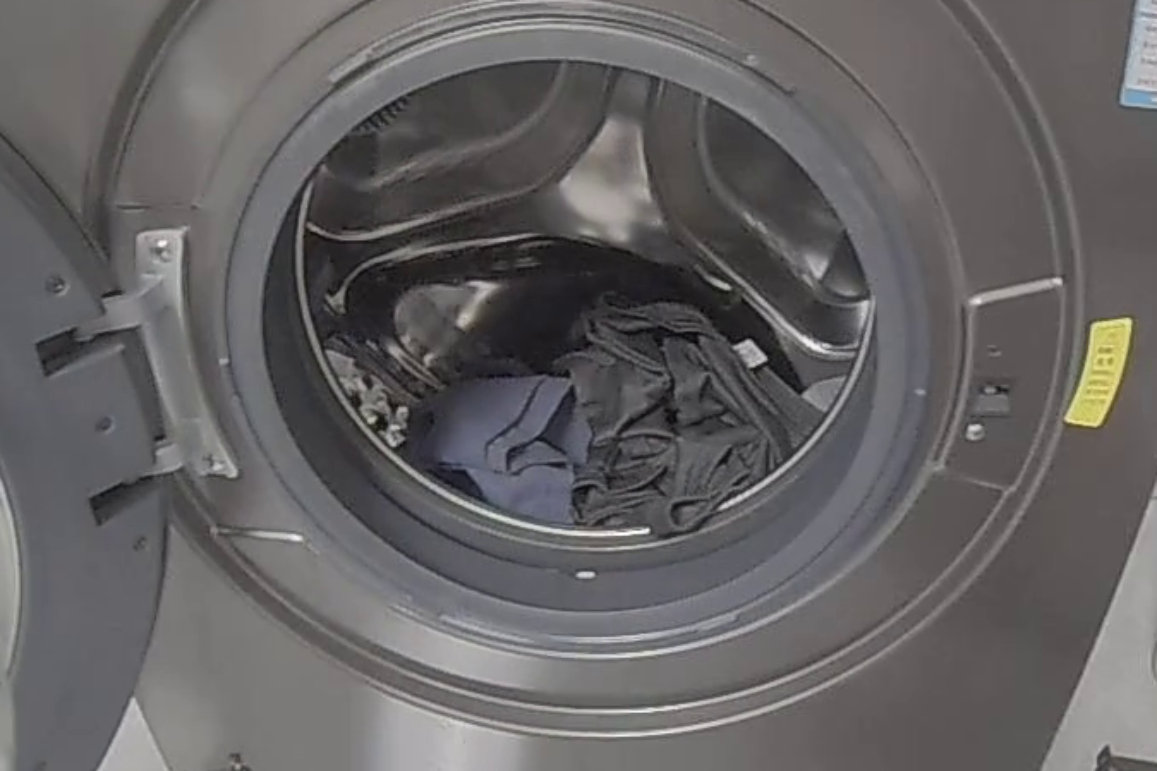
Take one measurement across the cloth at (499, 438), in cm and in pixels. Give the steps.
True span: about 12.2 cm
Edges: (415, 422), (590, 456)
Span in pixels = sqrt((590 - 415)^2 + (456 - 422)^2) = 178 px
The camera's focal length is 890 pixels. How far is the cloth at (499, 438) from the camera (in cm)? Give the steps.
Depth = focal length * true span / span in pixels = 890 * 12.2 / 178 = 61.0 cm
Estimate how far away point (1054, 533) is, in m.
0.417
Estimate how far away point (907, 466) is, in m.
0.407
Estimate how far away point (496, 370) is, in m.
0.673
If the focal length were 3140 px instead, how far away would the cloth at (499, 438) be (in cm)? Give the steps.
Depth = focal length * true span / span in pixels = 3140 * 12.2 / 178 = 215.2 cm
